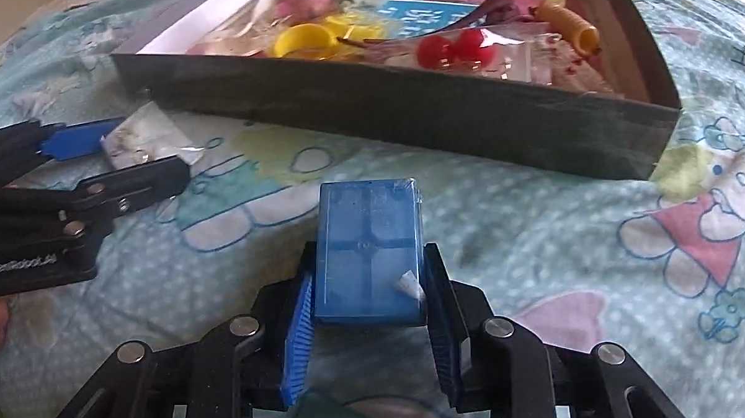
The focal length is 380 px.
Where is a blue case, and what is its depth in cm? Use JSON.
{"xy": [367, 249], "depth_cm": 10.2}
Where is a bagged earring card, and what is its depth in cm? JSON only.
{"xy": [145, 140], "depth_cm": 16.9}
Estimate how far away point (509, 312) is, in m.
0.107
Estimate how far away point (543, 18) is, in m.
0.210
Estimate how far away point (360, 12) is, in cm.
23.1
